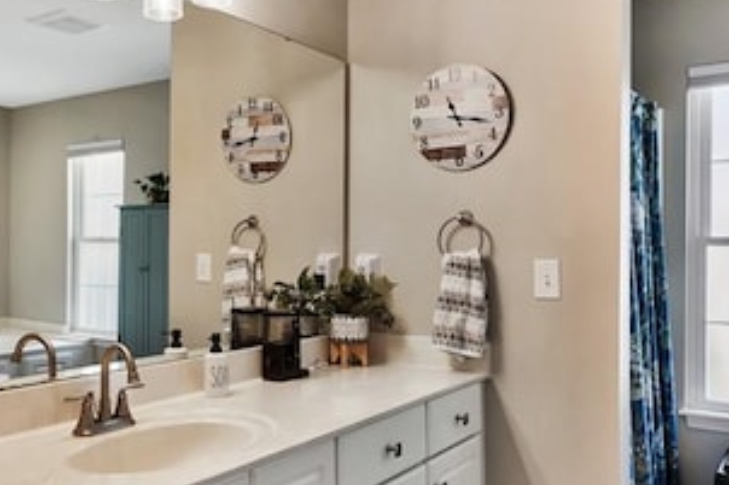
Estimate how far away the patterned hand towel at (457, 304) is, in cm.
237.7
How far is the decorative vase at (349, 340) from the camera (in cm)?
258.4
